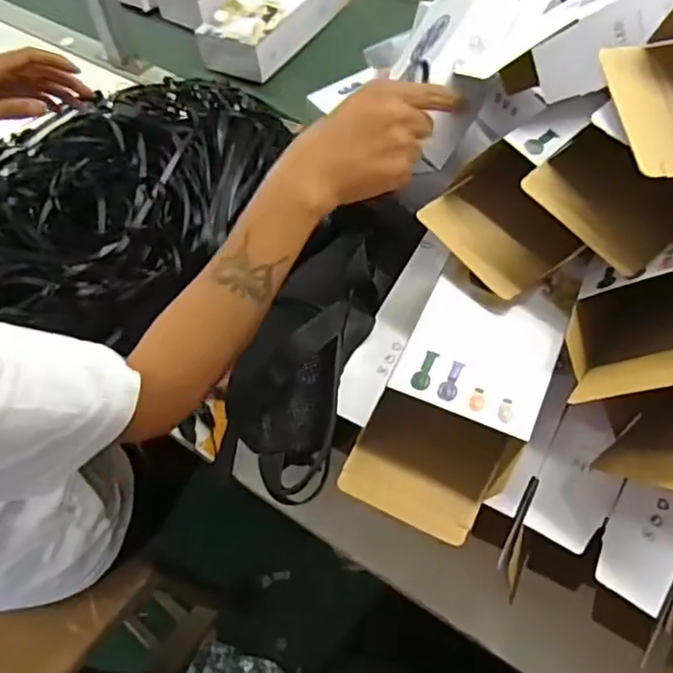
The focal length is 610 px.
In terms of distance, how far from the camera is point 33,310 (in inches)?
21.50

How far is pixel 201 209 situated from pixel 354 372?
0.817 ft

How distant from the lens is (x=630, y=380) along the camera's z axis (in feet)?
1.17

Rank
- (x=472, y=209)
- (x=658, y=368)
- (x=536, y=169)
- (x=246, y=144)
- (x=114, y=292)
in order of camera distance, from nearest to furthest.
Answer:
(x=658, y=368)
(x=536, y=169)
(x=472, y=209)
(x=114, y=292)
(x=246, y=144)

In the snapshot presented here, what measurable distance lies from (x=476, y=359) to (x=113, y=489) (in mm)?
456

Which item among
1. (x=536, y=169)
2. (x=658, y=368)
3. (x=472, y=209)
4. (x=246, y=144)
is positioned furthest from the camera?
(x=246, y=144)

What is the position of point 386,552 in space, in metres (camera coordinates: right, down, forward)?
(0.042, 0.176, 0.502)

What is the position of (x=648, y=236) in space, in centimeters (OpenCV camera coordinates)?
(20.9, -6.7, 39.9)

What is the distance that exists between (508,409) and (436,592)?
19.0cm

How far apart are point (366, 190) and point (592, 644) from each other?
0.37 m

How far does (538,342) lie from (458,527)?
13.5 cm

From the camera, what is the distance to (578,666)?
44.4 cm

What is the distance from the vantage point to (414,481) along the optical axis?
42.4cm

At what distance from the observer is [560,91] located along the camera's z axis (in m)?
0.40

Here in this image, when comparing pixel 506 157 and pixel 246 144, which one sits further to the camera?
pixel 246 144

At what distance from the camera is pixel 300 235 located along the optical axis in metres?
0.43

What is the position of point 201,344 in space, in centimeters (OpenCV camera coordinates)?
(-9.2, 0.5, 42.2)

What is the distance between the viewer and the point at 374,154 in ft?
1.35

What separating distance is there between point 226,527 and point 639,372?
97.5 cm

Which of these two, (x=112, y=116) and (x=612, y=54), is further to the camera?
(x=112, y=116)

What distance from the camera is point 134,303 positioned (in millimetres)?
587

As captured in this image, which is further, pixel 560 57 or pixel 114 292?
pixel 114 292

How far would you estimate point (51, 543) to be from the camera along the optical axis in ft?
2.02
